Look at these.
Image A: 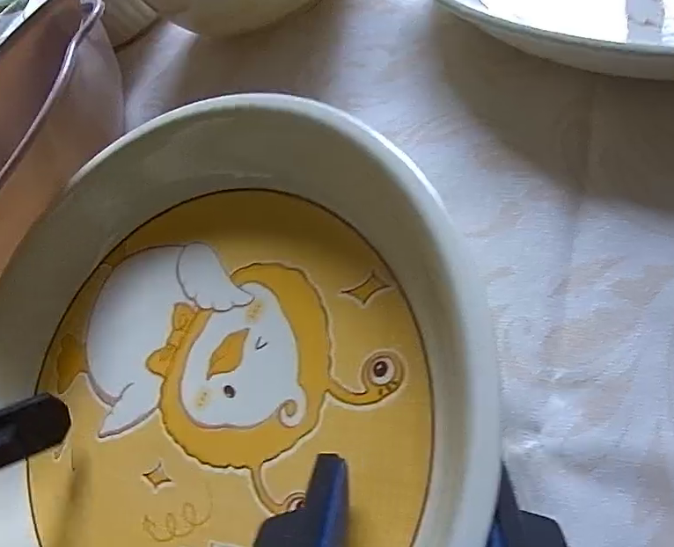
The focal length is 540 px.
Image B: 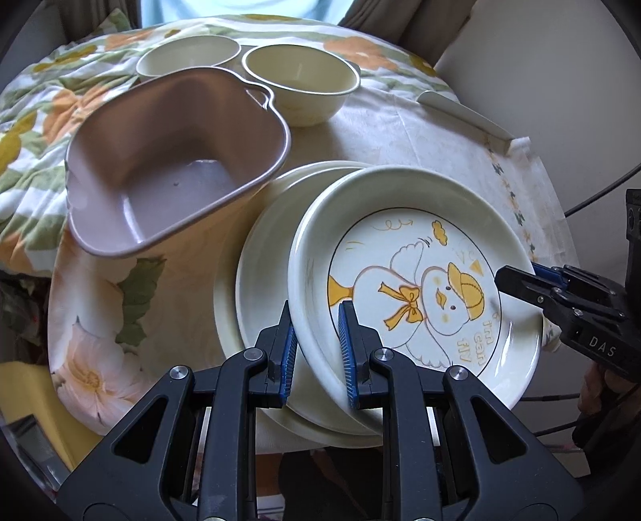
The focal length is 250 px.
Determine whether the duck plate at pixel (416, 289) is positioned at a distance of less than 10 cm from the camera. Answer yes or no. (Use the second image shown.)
No

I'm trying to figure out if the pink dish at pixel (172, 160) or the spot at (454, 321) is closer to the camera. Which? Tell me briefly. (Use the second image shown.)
It's the spot at (454, 321).

